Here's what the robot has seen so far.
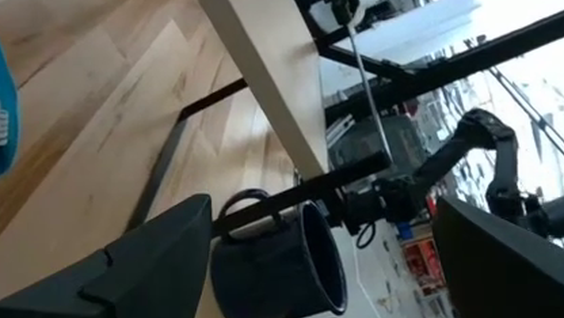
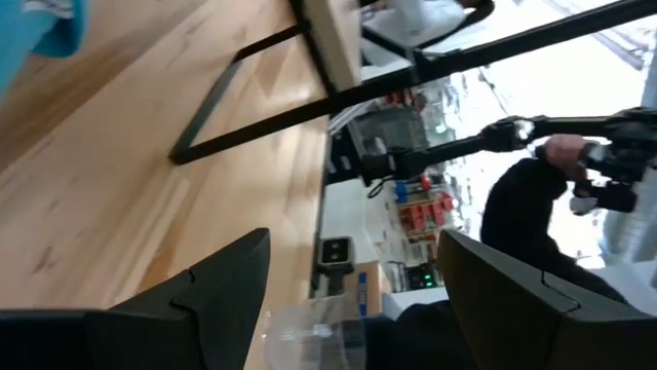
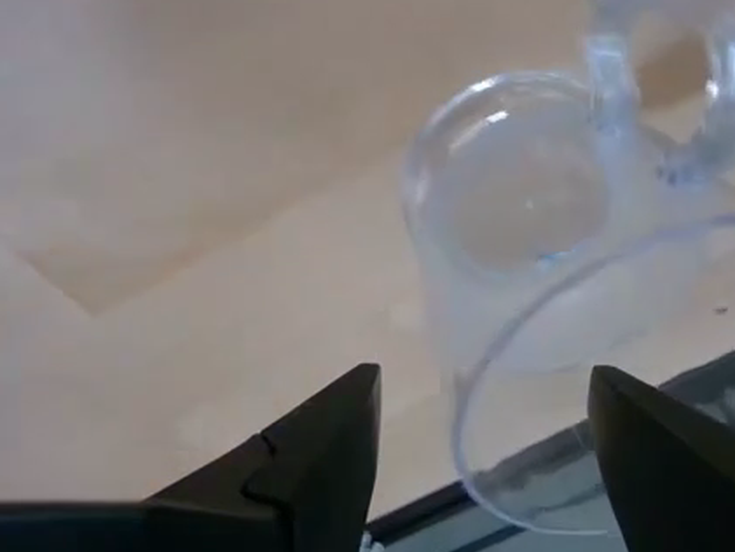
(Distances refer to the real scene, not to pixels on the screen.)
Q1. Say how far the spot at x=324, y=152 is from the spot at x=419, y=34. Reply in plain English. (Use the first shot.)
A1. Roughly 3477 mm in a straight line.

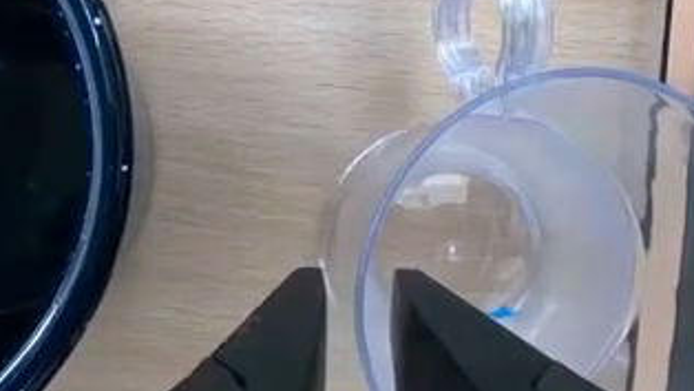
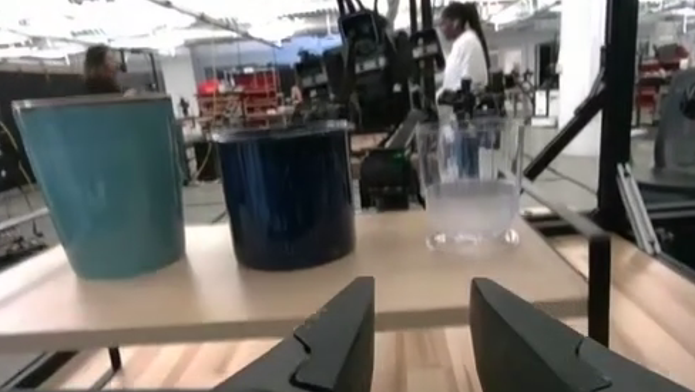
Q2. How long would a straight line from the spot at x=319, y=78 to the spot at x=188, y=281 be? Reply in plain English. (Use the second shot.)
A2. approx 714 mm

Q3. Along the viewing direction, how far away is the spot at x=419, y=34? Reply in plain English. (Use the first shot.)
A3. About 3412 mm.

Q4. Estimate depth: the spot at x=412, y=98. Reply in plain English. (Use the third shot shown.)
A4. Roughly 139 mm from the viewpoint.

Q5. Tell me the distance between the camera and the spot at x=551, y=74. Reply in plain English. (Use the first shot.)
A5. Looks like 4184 mm.

